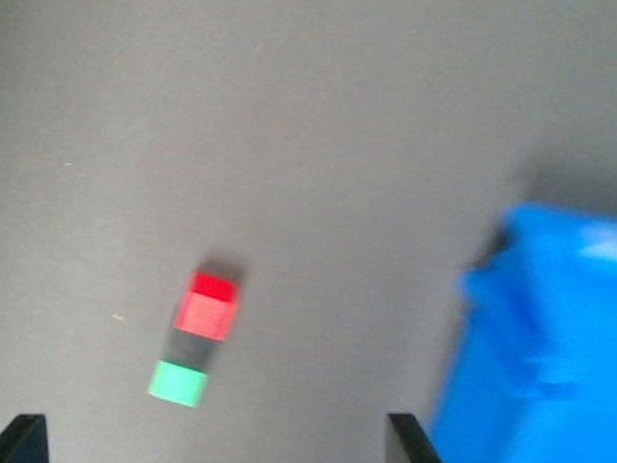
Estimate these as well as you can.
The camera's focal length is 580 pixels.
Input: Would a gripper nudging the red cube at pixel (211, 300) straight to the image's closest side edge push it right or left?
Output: left
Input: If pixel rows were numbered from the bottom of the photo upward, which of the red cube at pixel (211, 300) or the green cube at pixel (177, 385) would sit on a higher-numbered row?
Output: the red cube
